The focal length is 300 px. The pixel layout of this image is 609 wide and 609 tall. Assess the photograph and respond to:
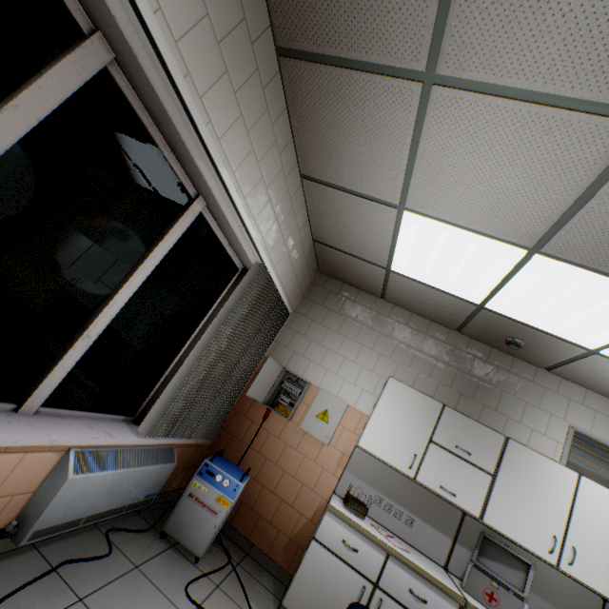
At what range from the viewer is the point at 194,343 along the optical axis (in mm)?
2727

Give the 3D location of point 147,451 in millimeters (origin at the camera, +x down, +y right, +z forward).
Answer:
(1199, -1284, 2482)

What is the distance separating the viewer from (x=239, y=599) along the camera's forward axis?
2.47 meters

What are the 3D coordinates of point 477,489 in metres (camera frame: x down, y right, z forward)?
(1.70, 1.59, 2.80)

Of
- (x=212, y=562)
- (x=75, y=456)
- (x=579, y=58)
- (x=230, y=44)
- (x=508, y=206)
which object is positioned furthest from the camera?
(x=212, y=562)

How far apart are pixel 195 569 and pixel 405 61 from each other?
3864 mm

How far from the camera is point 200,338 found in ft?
9.00

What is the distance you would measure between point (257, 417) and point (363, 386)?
1363 mm

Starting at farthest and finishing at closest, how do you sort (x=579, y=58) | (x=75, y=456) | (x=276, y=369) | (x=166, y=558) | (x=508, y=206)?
(x=276, y=369)
(x=166, y=558)
(x=508, y=206)
(x=75, y=456)
(x=579, y=58)

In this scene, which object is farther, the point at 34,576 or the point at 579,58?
the point at 34,576

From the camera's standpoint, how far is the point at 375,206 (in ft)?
8.73

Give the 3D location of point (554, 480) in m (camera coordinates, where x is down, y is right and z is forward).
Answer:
(1.59, 2.26, 2.75)

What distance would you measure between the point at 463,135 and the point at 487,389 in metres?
2.88

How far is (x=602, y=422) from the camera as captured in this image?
323 cm

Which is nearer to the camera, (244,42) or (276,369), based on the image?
(244,42)

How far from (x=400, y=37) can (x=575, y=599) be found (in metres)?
4.58

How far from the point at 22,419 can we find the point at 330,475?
2834mm

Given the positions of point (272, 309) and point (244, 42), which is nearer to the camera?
point (244, 42)

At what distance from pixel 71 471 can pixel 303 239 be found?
281cm

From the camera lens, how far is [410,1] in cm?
140

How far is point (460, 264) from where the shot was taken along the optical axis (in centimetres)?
273

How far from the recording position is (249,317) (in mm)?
2906

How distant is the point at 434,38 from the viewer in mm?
1477
